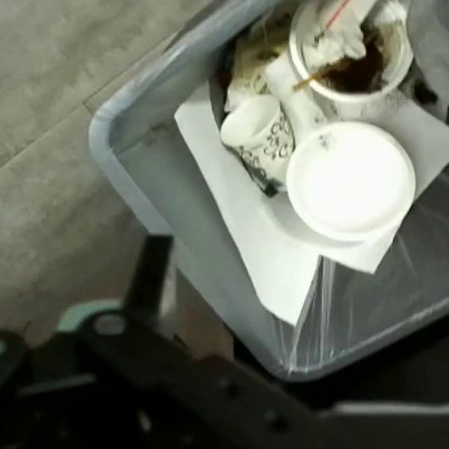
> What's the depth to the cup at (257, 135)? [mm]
851
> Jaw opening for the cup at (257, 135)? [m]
0.10
